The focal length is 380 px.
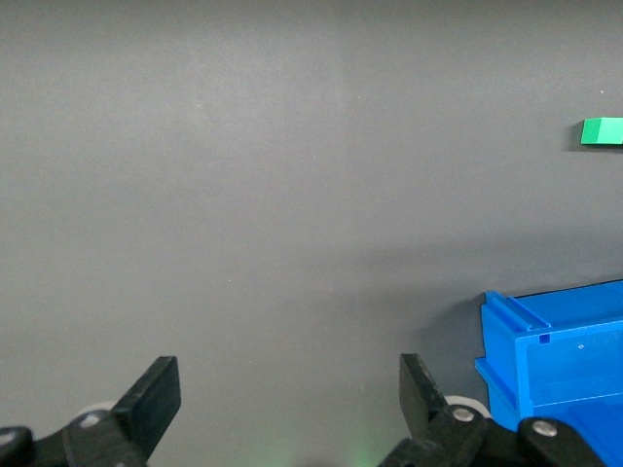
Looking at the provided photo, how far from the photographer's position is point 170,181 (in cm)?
56.8

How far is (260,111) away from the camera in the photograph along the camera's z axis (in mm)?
546

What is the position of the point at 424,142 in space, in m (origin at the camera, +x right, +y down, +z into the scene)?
(0.162, -0.140, 0.553)

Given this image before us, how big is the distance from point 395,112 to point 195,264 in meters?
0.382

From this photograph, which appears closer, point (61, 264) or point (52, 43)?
point (52, 43)

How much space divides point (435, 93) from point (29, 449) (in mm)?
569

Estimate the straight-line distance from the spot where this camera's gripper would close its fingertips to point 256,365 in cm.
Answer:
49.9

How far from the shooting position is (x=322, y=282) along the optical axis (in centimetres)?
60.0

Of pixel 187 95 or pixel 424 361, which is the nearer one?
pixel 187 95

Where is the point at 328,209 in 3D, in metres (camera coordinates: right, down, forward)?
(0.021, -0.043, 0.576)

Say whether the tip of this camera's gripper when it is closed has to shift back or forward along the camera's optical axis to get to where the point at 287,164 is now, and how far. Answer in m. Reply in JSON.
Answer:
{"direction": "forward", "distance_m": 0.397}

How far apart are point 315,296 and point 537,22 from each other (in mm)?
505

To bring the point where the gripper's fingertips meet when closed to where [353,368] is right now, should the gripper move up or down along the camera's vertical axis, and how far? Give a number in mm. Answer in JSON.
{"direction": "down", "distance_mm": 157}

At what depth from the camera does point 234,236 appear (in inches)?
23.07

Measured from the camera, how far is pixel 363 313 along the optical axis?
24.04 inches

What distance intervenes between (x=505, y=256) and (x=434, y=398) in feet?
1.773

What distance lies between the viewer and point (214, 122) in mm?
549

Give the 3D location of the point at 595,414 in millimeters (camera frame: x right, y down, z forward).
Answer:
(461, 291, 615)

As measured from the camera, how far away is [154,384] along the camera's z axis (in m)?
0.128

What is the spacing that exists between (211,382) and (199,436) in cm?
11.1

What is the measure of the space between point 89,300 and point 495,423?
655 mm

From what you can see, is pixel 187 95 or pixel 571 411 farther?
pixel 571 411

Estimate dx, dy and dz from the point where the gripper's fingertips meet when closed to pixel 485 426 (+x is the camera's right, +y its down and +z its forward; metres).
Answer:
(0.057, -0.011, -0.063)

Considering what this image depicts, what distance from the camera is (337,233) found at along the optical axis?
58.3 cm

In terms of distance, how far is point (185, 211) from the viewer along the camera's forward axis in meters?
0.577
